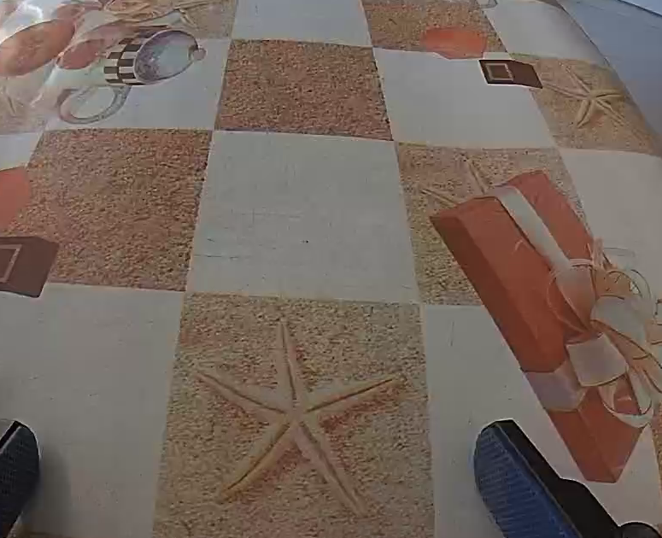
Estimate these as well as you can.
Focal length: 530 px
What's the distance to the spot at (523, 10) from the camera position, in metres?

0.250 metres.

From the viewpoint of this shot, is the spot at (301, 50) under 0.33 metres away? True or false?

True.

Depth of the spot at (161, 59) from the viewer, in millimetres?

197 millimetres.

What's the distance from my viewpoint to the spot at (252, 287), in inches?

5.4 inches.

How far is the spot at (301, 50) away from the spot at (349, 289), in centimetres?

12.1 centimetres.

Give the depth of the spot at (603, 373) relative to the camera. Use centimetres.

13.0 centimetres.

